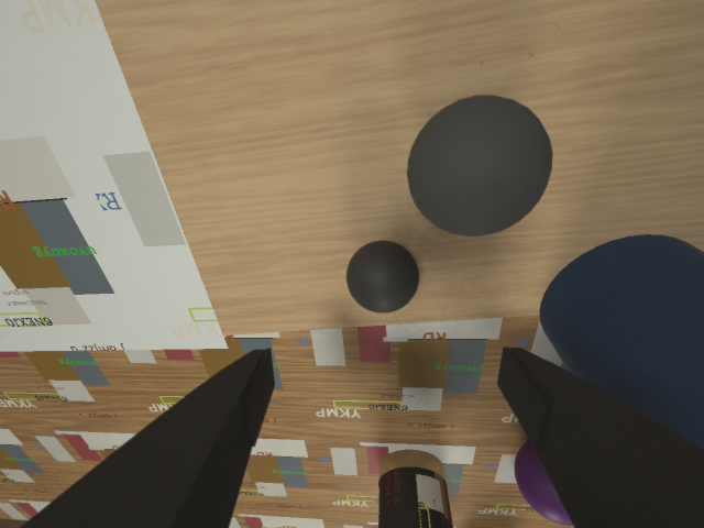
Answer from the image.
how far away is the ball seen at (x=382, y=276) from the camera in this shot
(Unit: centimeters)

That's 16.1 centimeters.

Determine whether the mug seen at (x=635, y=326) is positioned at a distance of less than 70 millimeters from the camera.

nope

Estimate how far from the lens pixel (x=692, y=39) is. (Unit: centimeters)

It's about 13.5 centimeters away.

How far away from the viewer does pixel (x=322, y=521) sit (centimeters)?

38.0 centimeters or so.

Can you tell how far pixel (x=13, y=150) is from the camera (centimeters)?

Estimated at 18.2 centimeters.

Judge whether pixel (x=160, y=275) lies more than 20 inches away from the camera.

nope

